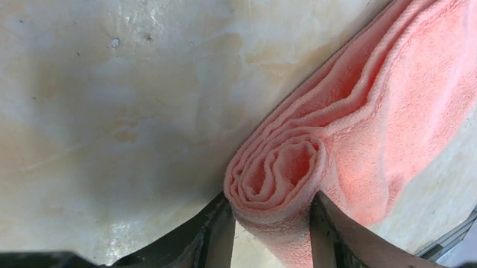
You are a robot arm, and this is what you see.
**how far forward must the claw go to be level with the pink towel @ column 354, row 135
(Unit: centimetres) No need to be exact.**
2

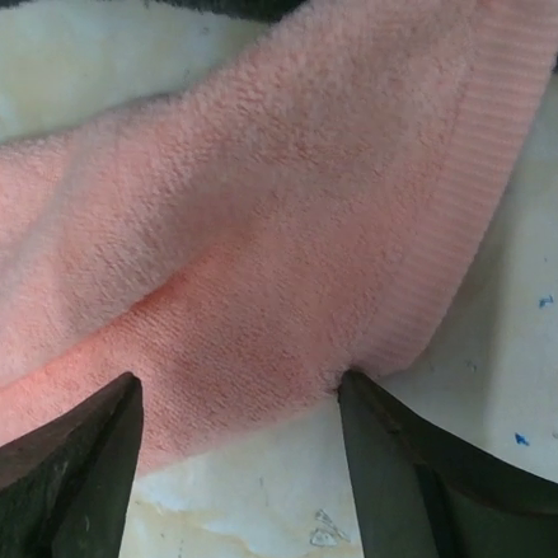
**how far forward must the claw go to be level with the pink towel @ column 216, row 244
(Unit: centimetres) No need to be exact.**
3

